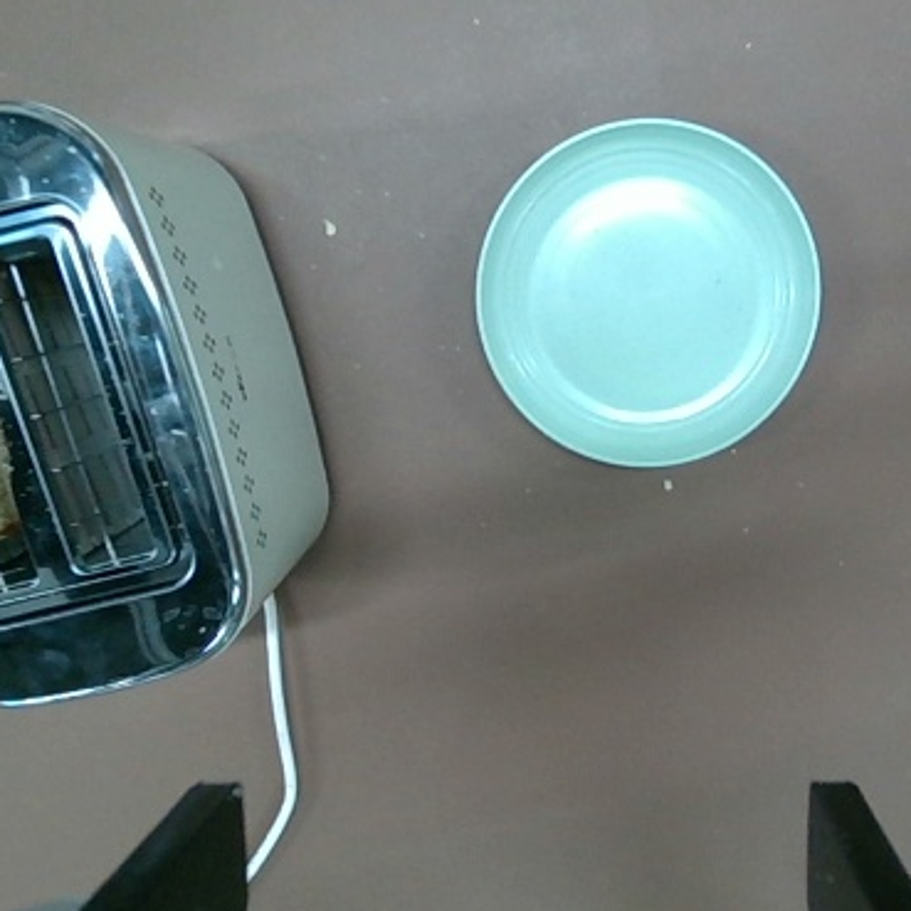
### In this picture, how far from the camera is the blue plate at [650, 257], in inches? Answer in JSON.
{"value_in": 22.2}

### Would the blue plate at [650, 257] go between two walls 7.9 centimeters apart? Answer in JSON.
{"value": false}

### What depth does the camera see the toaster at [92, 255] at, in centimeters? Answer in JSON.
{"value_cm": 38.1}

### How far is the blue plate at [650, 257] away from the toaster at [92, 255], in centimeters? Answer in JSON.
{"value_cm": 30.0}

